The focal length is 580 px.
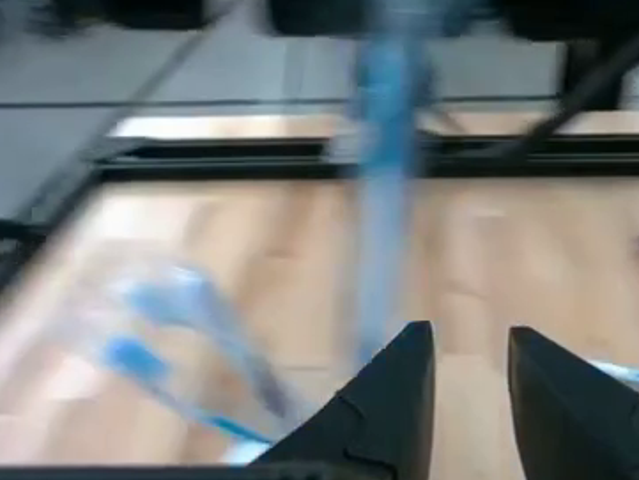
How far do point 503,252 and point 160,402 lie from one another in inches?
13.08

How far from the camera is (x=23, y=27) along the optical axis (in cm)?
427.5

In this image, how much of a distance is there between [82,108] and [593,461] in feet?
10.995

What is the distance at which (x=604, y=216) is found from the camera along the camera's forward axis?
57.3cm

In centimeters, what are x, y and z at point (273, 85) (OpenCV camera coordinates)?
(-22.5, -79.8, 306.5)

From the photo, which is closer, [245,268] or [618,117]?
[245,268]

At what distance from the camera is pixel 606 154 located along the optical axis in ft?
2.101

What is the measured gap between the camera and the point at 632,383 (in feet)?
1.312

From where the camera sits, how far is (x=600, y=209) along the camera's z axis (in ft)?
1.911

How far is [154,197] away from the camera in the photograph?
2.313ft

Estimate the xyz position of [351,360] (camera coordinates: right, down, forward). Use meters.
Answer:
(0.027, 0.097, 0.465)

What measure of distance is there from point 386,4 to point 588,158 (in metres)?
0.582

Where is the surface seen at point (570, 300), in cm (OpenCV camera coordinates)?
(22.4, 5.4, 48.2)

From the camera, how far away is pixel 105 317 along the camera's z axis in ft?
1.793

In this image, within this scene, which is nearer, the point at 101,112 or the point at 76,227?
the point at 76,227

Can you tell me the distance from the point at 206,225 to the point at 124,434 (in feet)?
0.849

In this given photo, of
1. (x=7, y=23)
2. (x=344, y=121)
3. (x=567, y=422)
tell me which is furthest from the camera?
(x=7, y=23)

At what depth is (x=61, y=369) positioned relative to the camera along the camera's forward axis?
50.3 cm

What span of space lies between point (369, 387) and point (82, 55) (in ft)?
13.410

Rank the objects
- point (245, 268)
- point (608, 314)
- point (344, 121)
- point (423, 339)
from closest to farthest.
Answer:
point (423, 339), point (608, 314), point (245, 268), point (344, 121)

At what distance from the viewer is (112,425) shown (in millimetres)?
448

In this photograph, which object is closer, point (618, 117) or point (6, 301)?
point (6, 301)

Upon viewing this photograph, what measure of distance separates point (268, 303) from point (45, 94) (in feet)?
10.471
